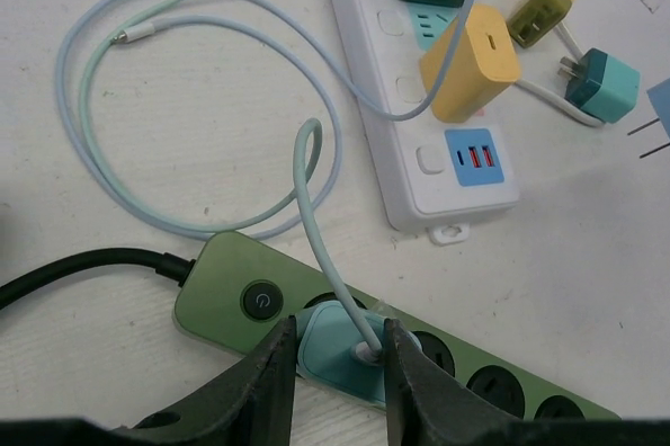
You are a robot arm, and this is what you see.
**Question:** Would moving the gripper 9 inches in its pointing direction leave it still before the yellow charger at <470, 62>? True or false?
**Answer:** false

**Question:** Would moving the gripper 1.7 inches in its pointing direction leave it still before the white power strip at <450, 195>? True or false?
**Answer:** true

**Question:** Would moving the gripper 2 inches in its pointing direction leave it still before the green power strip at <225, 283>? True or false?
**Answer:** false

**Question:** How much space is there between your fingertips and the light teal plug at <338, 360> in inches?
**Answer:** 0.5 inches

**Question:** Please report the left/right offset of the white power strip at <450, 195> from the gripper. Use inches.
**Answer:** right by 2.1 inches

